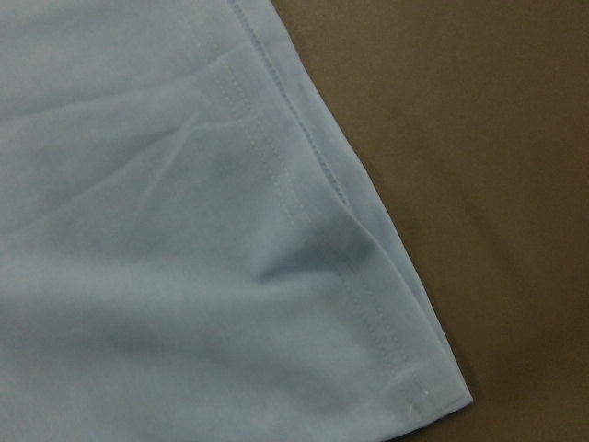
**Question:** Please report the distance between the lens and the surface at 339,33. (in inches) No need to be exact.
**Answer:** 7 inches.

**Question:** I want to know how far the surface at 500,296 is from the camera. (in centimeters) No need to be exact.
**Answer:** 16 centimeters.

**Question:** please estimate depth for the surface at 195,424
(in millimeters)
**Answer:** 162 millimeters.

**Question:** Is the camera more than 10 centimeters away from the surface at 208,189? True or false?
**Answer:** True.

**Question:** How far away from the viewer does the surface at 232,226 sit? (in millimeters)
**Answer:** 169 millimeters.

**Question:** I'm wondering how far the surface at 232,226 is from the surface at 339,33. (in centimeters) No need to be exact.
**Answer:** 9 centimeters.

